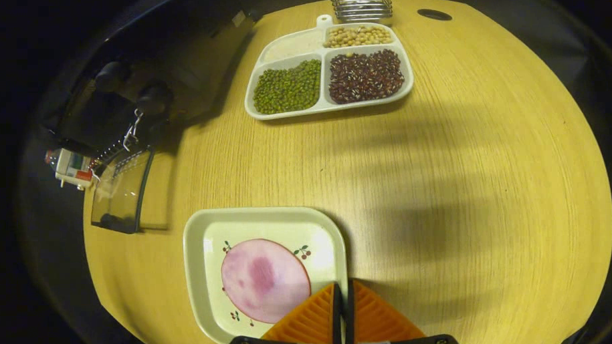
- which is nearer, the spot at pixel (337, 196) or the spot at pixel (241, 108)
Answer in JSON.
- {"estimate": "spot at pixel (337, 196)"}
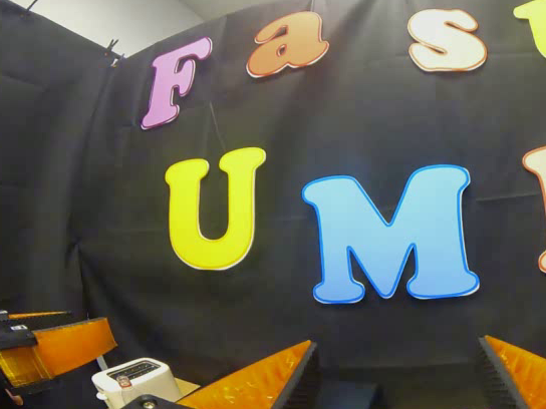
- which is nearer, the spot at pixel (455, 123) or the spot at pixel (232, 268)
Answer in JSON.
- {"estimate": "spot at pixel (455, 123)"}
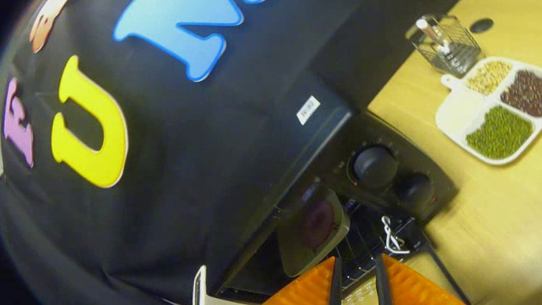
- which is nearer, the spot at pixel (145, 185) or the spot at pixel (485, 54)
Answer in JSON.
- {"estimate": "spot at pixel (485, 54)"}
